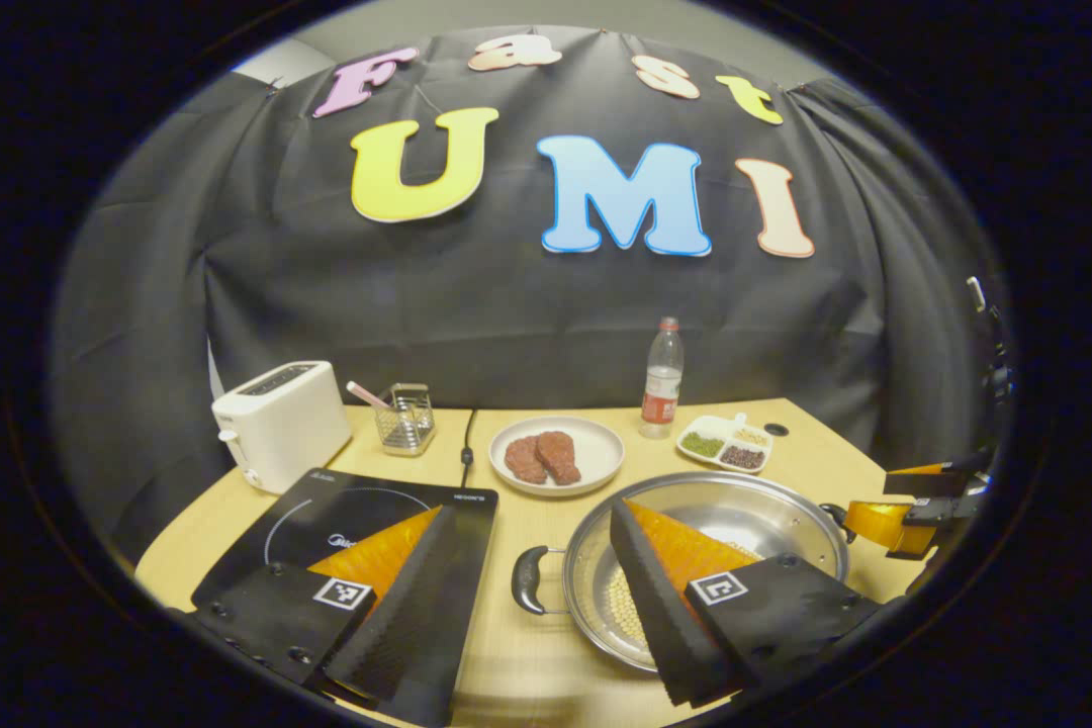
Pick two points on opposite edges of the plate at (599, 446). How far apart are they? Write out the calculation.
Actual span ≈ 21.9 cm
Opposite edges: (489, 456), (623, 456)
Apparent span = 623 − 489 = 134 px
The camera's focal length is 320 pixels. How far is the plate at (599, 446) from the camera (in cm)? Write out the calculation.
Distance = focal length × actual span / apparent span = 320 × 21.9 / 134 = 52.3 cm
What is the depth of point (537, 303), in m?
0.650
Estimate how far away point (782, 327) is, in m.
0.610
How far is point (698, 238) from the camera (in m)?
0.587
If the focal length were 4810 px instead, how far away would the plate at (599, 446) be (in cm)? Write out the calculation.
Distance = focal length × actual span / apparent span = 4810 × 21.9 / 134 = 786.1 cm
